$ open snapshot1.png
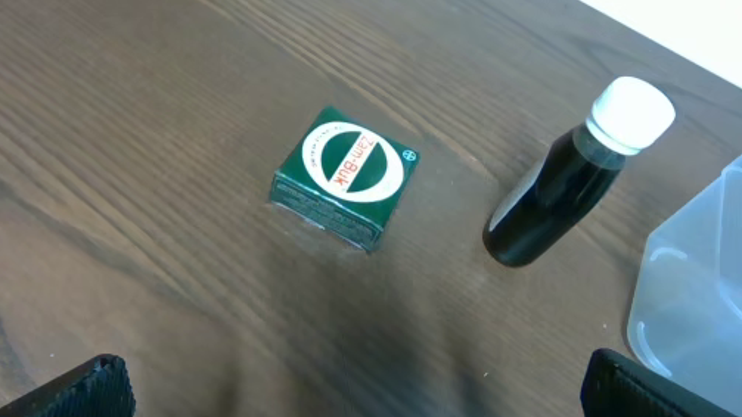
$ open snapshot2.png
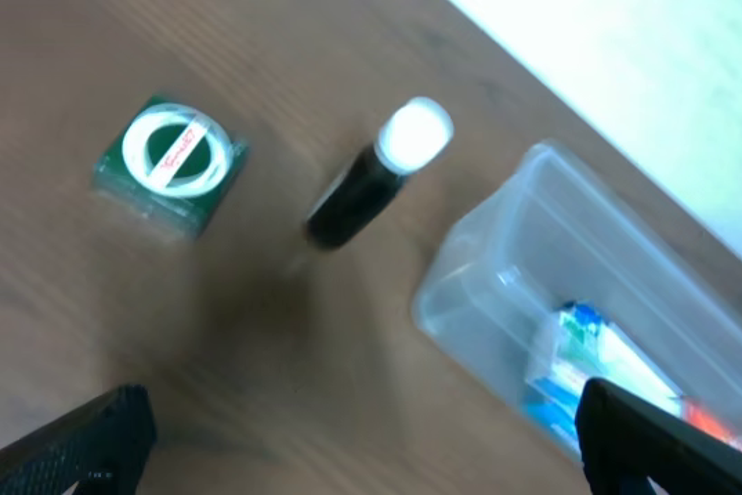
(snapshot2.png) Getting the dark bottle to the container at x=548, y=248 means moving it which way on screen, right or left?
Right.
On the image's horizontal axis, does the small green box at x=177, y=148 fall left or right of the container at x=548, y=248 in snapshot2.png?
Left.
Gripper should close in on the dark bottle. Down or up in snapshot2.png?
Up.
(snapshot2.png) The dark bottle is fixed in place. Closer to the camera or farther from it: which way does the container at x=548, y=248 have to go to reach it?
Closer.
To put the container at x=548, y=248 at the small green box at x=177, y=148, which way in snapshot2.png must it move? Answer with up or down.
Up.
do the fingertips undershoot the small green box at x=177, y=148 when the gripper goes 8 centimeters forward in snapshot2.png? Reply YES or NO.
YES.
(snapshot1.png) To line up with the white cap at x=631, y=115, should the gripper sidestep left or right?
Right.
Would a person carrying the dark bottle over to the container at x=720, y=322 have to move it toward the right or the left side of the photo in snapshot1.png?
Right.
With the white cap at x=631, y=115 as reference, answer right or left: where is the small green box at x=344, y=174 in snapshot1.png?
Left.
